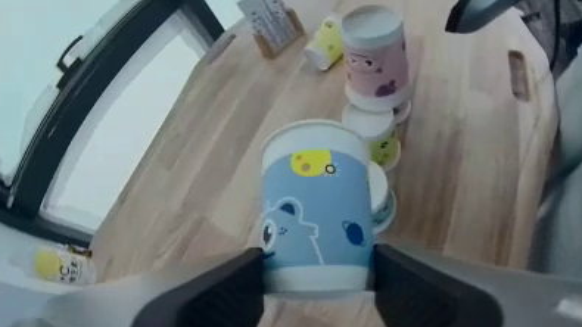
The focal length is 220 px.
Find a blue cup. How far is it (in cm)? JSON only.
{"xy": [318, 202], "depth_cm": 9.3}
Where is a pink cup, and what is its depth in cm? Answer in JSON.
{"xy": [374, 53], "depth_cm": 17.4}
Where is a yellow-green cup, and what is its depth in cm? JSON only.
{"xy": [383, 143], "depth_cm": 22.4}
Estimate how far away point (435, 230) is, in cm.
22.0
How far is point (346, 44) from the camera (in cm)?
18.3
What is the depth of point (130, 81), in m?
0.636
